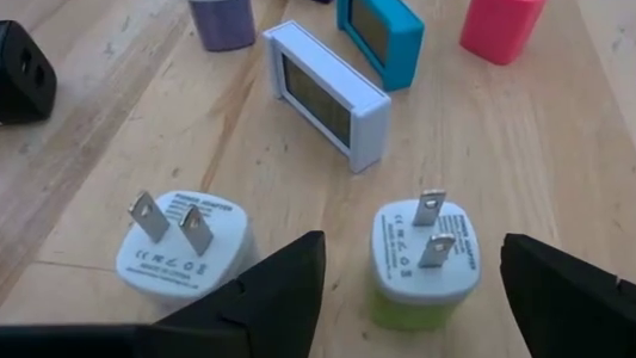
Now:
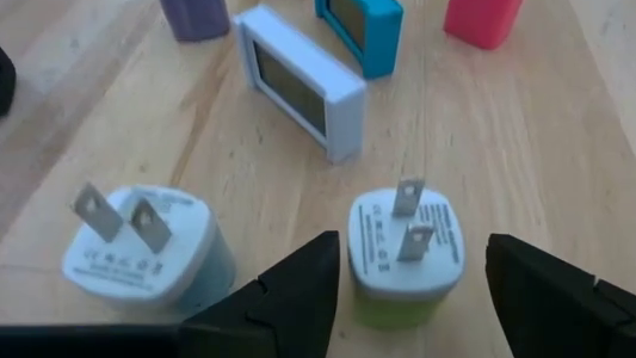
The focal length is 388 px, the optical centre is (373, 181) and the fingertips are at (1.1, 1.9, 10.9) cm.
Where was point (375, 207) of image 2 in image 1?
[397, 216]
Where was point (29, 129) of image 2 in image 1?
[69, 132]
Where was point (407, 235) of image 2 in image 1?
[429, 244]
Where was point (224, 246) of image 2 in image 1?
[256, 249]
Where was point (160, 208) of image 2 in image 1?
[203, 213]
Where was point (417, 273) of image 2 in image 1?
[436, 279]
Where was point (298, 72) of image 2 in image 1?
[324, 85]
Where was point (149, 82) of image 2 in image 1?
[180, 90]
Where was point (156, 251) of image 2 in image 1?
[201, 253]
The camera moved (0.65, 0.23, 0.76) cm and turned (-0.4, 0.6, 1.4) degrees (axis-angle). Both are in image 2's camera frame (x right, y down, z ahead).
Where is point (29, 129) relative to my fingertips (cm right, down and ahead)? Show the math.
Same point in image 1: (69, 132)
Lens distortion: small
Without the rotation = (69, 132) rotated by (0.4, -0.6, -1.4) degrees = (61, 136)
Parallax in x = 61 - 29 = 32 px
Pixels from centre = 61 - 373 = -312 px
Depth = (focal length * move right - pixels from centre * move ahead) / parallax = (388 * 0.65 - (-312) * 0.76) / 32 = (252.2 - (-237.12)) / 32 = 489.32 / 32 = 15.3 cm
Right of the camera ~ -13.8 cm
Down from the camera ~ -2.1 cm
From the fingertips = (right, down, depth) - fingertips = (-13.8, -2.1, 15.3) - (1.1, 1.9, 10.9) = (-14.9, -4.0, 4.4) cm
Between the fingers? no
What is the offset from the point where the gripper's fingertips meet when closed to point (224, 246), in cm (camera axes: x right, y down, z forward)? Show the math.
Same point in image 1: (256, 249)
Lens distortion: small
Without the rotation = (256, 249) rotated by (0.4, -0.6, -1.4) degrees = (253, 249)
Parallax in x = 253 - 224 = 29 px
Pixels from centre = 253 - 373 = -120 px
Depth = (focal length * move right - pixels from centre * move ahead) / parallax = (388 * 0.65 - (-120) * 0.76) / 29 = (252.2 - (-91.2)) / 29 = 343.4 / 29 = 11.8 cm
Right of the camera = (x - centre x) * depth / focal length = (224 - 373) * 11.8 / 388 = -4.5 cm
Down from the camera = (y - centre y) * depth / focal length = (246 - 181) * 11.8 / 388 = 2.0 cm
From the fingertips = (right, down, depth) - fingertips = (-4.5, 2.0, 11.8) - (1.1, 1.9, 10.9) = (-5.6, 0.1, 0.9) cm
Between the fingers? no
